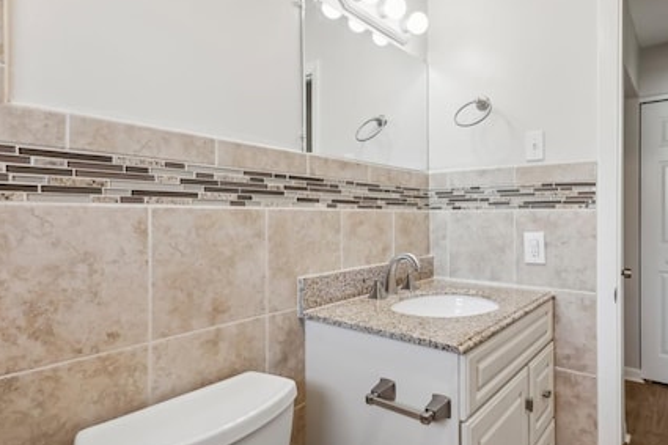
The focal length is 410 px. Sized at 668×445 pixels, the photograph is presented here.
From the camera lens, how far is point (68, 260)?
90 cm

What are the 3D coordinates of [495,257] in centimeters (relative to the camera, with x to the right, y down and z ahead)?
(67, 14, 159)

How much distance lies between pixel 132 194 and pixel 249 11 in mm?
620

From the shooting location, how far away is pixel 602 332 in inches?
51.9

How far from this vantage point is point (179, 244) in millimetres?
1045

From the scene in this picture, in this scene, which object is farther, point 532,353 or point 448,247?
point 448,247

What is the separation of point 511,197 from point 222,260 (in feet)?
3.60

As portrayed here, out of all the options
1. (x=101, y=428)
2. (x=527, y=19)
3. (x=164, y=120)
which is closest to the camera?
(x=101, y=428)

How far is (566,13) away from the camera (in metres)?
1.42

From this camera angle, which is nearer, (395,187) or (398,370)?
(398,370)

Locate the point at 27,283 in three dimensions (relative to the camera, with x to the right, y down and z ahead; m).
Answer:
(-0.56, 0.11, 0.86)

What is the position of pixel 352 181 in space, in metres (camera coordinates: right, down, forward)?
(0.08, -0.14, 1.46)

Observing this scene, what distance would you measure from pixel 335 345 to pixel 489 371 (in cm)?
43

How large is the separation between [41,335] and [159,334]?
0.21 m

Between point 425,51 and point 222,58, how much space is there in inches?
40.6

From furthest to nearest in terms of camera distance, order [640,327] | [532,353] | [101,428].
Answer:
[640,327], [532,353], [101,428]

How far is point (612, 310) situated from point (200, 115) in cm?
143

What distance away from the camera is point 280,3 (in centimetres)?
130

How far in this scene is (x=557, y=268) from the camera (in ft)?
4.69

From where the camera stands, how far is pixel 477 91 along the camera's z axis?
1.67m

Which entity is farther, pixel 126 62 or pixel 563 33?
pixel 563 33

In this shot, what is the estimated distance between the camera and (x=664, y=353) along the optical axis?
8.01 feet

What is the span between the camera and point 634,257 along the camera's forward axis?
2575 mm
